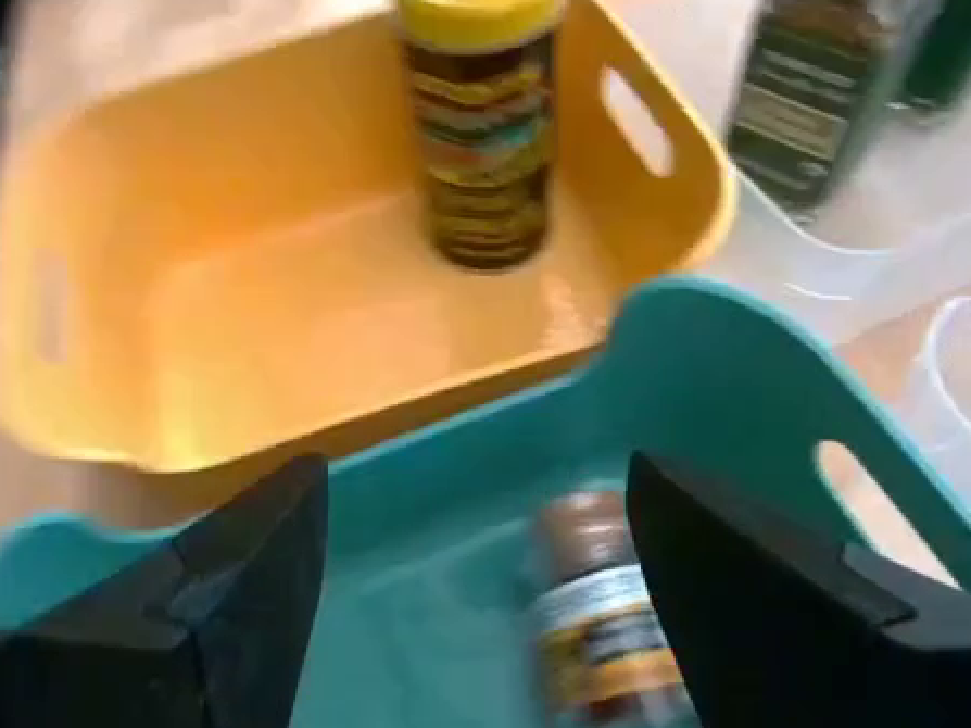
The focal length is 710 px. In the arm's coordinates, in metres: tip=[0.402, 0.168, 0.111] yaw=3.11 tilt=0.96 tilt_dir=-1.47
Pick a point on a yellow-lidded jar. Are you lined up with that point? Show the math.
Yellow-lidded jar: pixel (478, 105)
Where the gripper would land, going straight down: (525, 646)
Gap right in the image ≈ 0.004 m
Gap up in the image ≈ 0.142 m
Image right, in the arm's axes = (cos(yaw), sin(yaw)) = (cos(3.11), sin(3.11)) = (-1.000, 0.032)
Image up, in the arm's axes = (-sin(yaw), cos(yaw)) = (-0.032, -1.000)
Move = gap right * image right + gap up * image up = 0.004 * (-1.000, 0.032) + 0.142 * (-0.032, -1.000) = (-0.009, -0.142) m
Goal = tip + move = (0.402, 0.168) + (-0.009, -0.142) = (0.393, 0.026) m
Distance to move = sqrt((-0.009)^2 + (-0.142)^2) = 0.142 m
Lined up (within 0.02 m)? 0.142 >= 0.02, so no
